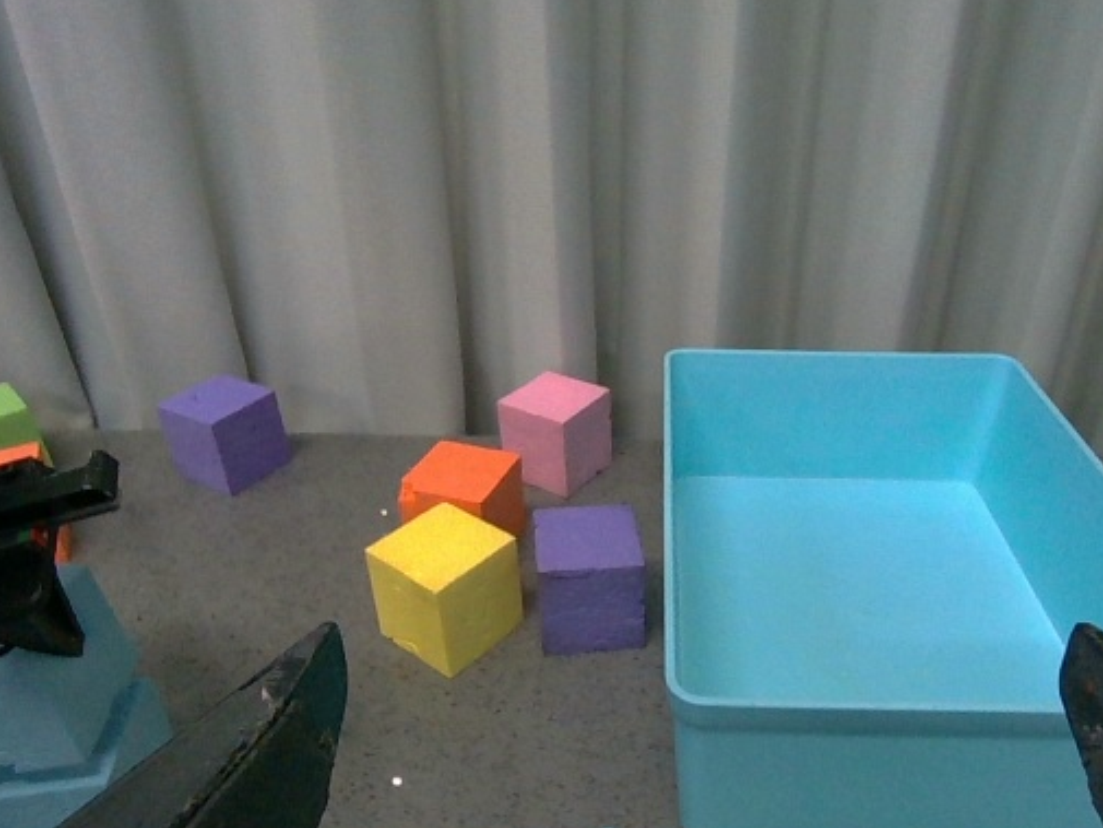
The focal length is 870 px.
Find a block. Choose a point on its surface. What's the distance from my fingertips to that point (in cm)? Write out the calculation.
Where the fingertips would meet: pixel (683, 647), depth ≈ 10.0 cm
Block: pixel (446, 577), depth ≈ 45.2 cm
Ahead = object depth − fingertip depth = 45.2 − 10.0 = 35.2 cm
Right of the fingertips ≈ -9.5 cm
Down from the fingertips ≈ 4.3 cm
Straight-line distance = √(ahead² + right² + down²) = √(35.2² + (-9.5)² + 4.3²) = 36.7 cm
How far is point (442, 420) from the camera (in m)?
0.714
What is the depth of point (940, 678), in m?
0.469
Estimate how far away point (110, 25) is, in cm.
54.3
